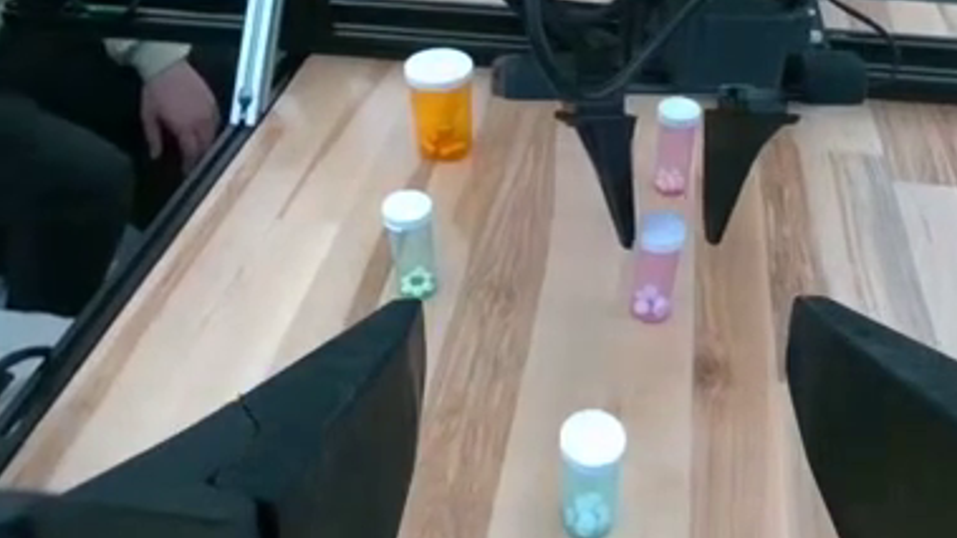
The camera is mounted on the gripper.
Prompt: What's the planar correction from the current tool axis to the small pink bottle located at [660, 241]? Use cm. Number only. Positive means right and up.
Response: (5.3, -11.5)

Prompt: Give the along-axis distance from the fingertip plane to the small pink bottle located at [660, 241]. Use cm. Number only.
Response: 28.7

